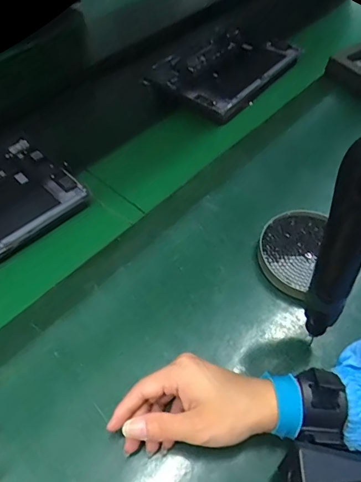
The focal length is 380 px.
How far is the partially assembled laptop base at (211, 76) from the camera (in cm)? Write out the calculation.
Opposite edges: (142, 81), (299, 52)
True size ≈ 28.5 cm
Size in pixels = √((299 − 142)² + (81 − 52)²) = 160 px
Distance from the camera = focal length × true size ÷ size in pixels = 380 × 28.5 ÷ 160 = 67.7 cm
